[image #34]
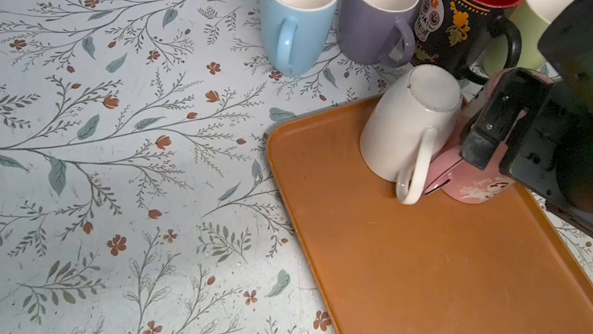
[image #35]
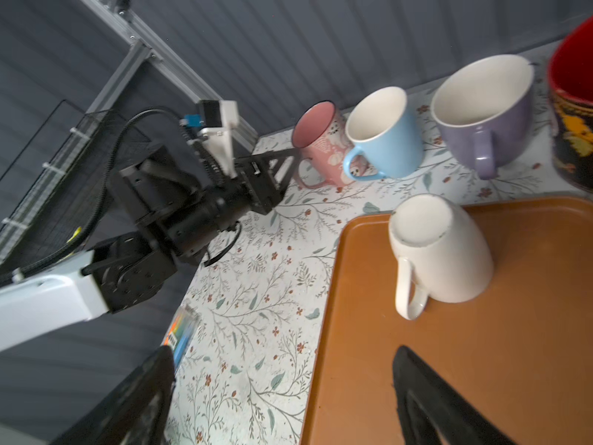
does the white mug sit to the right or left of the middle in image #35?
Right.

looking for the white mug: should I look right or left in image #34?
Right.

